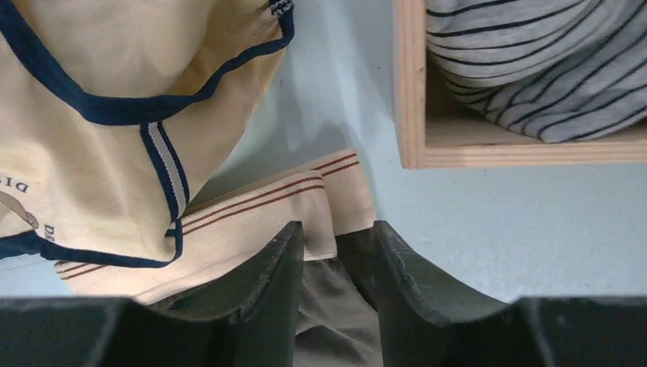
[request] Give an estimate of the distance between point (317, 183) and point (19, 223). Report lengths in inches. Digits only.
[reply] 5.6
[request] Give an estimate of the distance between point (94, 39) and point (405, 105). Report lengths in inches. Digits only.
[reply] 3.9
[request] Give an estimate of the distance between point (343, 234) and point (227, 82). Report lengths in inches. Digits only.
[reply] 3.1
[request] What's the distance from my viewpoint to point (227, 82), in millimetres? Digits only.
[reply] 144
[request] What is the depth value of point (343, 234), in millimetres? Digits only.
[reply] 167
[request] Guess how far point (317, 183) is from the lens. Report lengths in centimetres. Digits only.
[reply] 15.6
